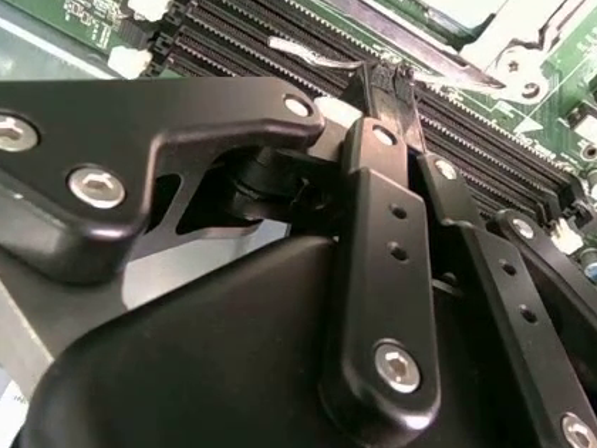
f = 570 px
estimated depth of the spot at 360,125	0.124m.
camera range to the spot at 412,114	0.151m.
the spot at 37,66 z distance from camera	0.173m.
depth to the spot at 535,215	0.191m.
